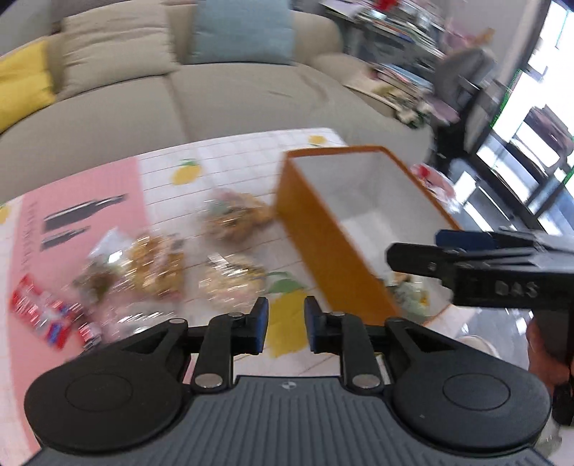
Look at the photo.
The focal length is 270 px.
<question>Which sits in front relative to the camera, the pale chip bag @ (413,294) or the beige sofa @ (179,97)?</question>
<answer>The pale chip bag</answer>
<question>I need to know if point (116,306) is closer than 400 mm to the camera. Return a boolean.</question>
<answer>True</answer>
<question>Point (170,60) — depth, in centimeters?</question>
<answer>72.9 cm</answer>
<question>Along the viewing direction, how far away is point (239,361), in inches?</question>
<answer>11.2 in</answer>
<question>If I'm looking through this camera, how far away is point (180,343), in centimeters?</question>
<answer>7.8 cm</answer>
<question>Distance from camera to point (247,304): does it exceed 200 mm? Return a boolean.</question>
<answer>True</answer>
